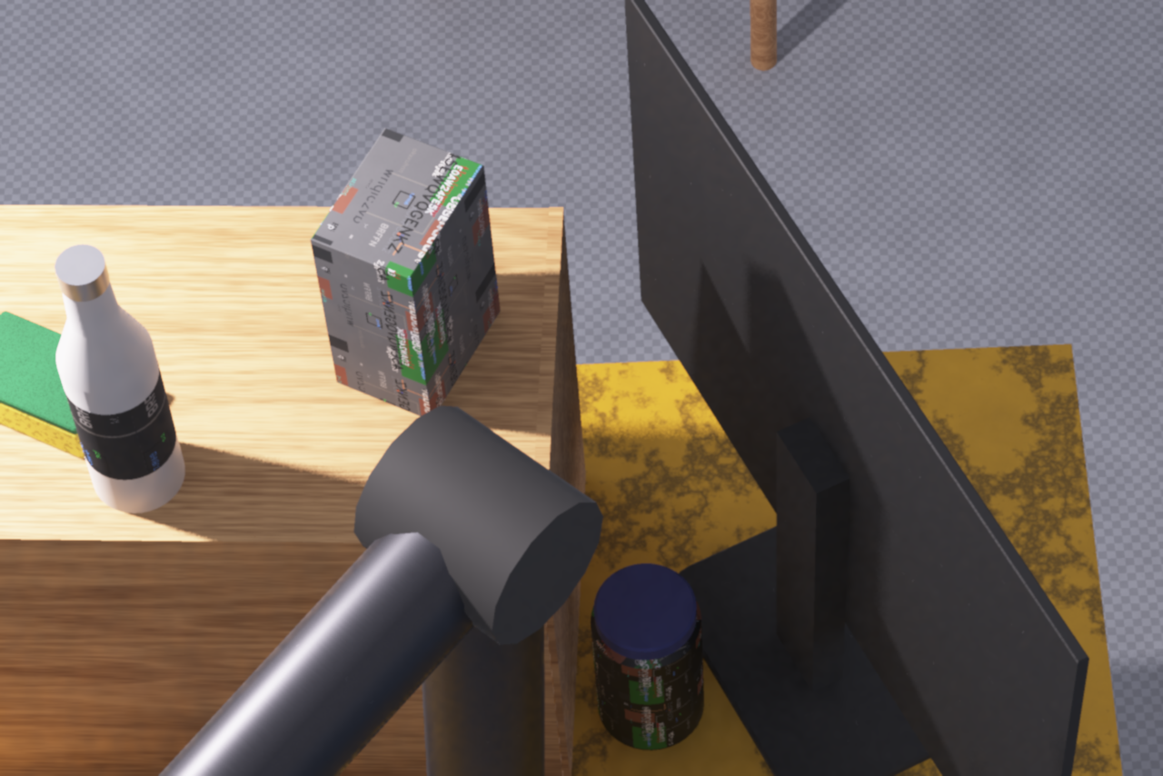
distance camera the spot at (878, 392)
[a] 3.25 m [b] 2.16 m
b
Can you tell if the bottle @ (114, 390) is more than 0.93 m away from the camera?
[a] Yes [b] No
a
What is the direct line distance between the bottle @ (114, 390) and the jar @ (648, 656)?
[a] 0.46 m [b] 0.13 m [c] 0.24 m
a
